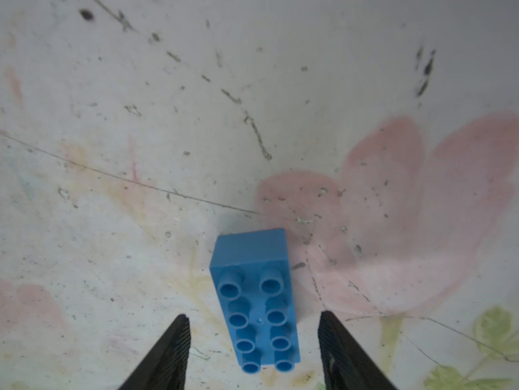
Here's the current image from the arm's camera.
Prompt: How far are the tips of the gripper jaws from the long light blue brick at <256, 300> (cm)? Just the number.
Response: 1.1

